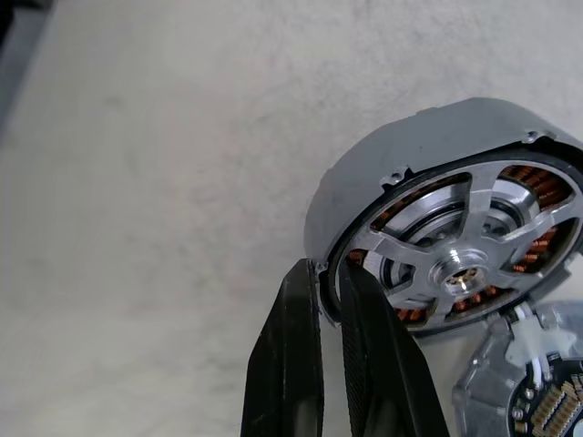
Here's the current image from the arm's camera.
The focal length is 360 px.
In camera coordinates, the surface at 390,171 has a depth of 0.084 meters.
Out of the spoked rotor near 455,265 and the surface at 203,238, the one further from the camera is the surface at 203,238.
The surface at 250,406 sits 0.060 meters from the camera.
The depth of the motor housing near 391,154 is 0.087 meters.
Measured from the camera, the farther of the surface at 547,131 and the surface at 209,273 is the surface at 209,273.
